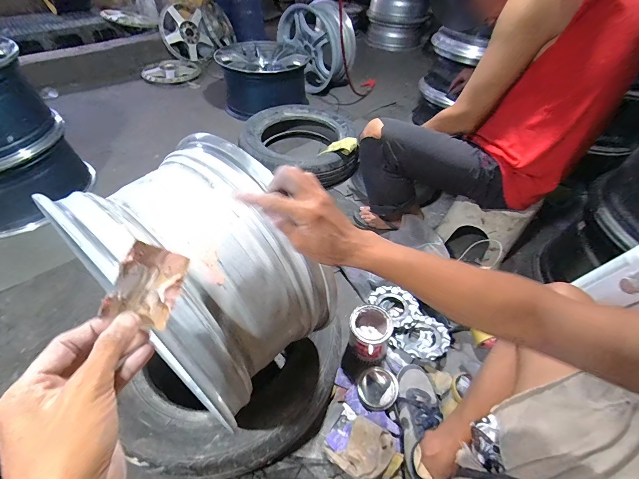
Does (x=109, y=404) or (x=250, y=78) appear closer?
(x=109, y=404)

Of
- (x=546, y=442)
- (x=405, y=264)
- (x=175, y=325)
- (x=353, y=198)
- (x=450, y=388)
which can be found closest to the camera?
(x=175, y=325)

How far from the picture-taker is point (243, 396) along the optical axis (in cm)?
42.5

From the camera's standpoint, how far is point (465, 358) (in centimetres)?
77.8

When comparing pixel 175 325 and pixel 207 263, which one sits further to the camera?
pixel 207 263

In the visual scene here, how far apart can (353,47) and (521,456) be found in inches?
66.91

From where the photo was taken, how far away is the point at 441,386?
737mm

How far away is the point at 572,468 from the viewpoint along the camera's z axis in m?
0.363

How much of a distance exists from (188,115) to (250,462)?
1.709 m

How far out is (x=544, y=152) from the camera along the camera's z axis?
2.174 feet

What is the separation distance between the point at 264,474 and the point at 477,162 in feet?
2.850

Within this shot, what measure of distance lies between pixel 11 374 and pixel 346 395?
32.34 inches

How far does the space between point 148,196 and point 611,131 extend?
1379 millimetres

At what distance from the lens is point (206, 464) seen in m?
0.502

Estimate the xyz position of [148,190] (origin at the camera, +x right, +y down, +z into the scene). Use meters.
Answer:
(-0.249, -0.071, 0.430)

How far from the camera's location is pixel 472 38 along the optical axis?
1.072 m

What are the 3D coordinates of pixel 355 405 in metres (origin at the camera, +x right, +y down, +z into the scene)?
(0.086, 0.398, 0.707)

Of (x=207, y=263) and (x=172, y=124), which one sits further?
(x=172, y=124)

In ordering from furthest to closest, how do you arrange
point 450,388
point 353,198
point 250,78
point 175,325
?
point 250,78
point 353,198
point 450,388
point 175,325

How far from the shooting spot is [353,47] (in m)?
1.517

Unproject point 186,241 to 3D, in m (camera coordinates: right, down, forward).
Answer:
(-0.172, 0.002, 0.381)

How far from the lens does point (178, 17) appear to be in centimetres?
186.1

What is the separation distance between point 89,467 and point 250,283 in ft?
0.819
